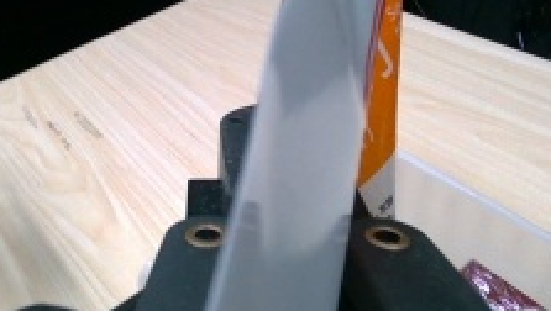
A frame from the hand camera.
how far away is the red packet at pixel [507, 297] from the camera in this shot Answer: 14.4 centimetres
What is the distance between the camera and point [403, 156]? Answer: 38.3 centimetres
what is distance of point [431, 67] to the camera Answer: 46.2 centimetres
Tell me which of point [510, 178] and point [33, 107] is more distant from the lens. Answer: point [33, 107]
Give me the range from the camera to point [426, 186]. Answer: 24.6 centimetres
